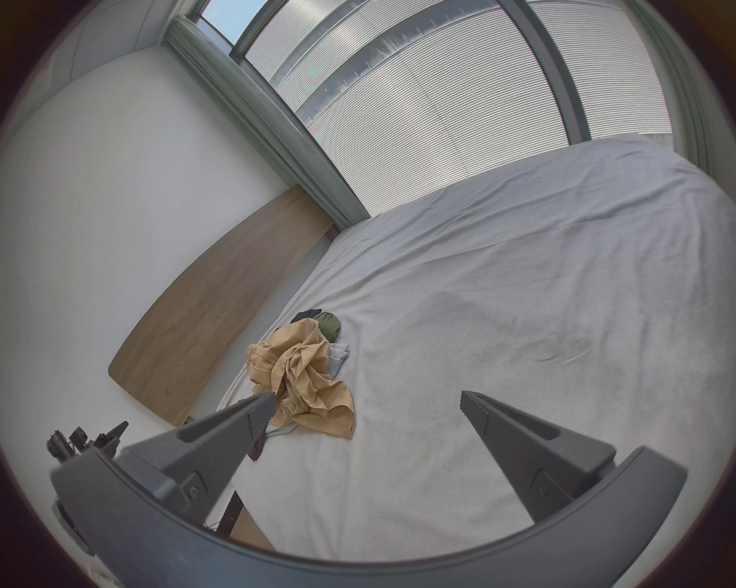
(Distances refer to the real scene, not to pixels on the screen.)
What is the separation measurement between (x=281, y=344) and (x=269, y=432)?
0.233m

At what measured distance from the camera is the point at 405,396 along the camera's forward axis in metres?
0.317

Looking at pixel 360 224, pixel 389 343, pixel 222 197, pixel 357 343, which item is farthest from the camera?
pixel 360 224

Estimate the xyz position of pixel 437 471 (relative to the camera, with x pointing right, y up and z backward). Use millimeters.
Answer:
(94, -235, -200)

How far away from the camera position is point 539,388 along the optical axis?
0.637ft

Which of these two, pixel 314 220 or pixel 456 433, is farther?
pixel 314 220

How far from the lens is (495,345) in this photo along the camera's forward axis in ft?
0.915

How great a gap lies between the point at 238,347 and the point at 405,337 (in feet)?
2.741

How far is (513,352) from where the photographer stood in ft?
0.824

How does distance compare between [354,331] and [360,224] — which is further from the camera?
[360,224]

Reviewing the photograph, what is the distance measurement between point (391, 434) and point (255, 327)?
889mm

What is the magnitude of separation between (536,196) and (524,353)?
51.6cm

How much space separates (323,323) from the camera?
563 mm

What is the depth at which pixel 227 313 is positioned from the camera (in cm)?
80.6

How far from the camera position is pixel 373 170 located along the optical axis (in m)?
1.129

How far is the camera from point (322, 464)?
292 millimetres

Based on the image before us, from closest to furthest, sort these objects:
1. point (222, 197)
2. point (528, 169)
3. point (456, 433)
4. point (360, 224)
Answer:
1. point (456, 433)
2. point (528, 169)
3. point (222, 197)
4. point (360, 224)

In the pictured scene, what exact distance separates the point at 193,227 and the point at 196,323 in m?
0.492

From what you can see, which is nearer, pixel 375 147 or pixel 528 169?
pixel 528 169

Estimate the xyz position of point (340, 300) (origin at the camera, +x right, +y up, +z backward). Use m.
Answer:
(-0.092, -0.022, -0.687)

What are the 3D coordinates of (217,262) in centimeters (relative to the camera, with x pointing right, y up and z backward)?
(-71.9, 15.5, -81.4)

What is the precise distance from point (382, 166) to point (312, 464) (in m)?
1.379

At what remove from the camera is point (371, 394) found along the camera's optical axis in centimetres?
35.8
